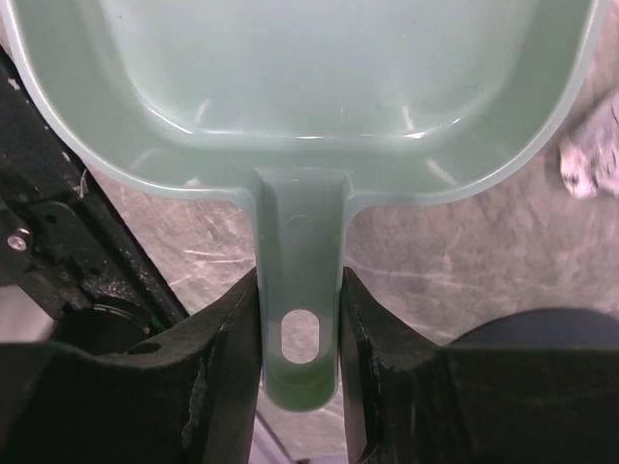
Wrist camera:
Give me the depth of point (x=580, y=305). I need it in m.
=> 0.257 metres
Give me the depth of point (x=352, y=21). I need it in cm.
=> 11.1 centimetres
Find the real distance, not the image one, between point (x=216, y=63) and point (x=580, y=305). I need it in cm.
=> 26.8 centimetres
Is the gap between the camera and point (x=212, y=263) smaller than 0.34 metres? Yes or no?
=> yes
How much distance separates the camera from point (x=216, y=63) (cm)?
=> 11.9 centimetres
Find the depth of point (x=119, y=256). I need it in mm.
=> 242 millimetres
